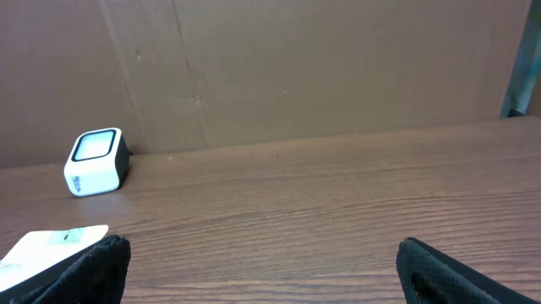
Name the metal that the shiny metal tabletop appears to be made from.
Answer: It isn't metal; it looks like brown wood.
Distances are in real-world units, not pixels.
How far off is point (x=54, y=118) from point (x=119, y=251)? Use a full sentence.
Answer: The 3D distance between point (x=119, y=251) and point (x=54, y=118) comes to 71.7 centimetres.
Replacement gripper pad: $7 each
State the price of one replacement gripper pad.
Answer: $7
how far is it point (x=347, y=95) to the cardboard wall near (x=338, y=67)
Use a full sentence.
Answer: The real-world distance between point (x=347, y=95) and the cardboard wall near (x=338, y=67) is approximately 6.3 centimetres.
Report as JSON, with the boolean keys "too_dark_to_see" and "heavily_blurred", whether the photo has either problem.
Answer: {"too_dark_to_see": false, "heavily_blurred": false}
Estimate, in the real 3D scene, the distance from point (x=39, y=68) to point (x=69, y=62). Use a full sentence.
Answer: From point (x=39, y=68) to point (x=69, y=62) it is 7.3 centimetres.
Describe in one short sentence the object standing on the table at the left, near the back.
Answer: It is a small white box-shaped device with a screen-like panel on it.
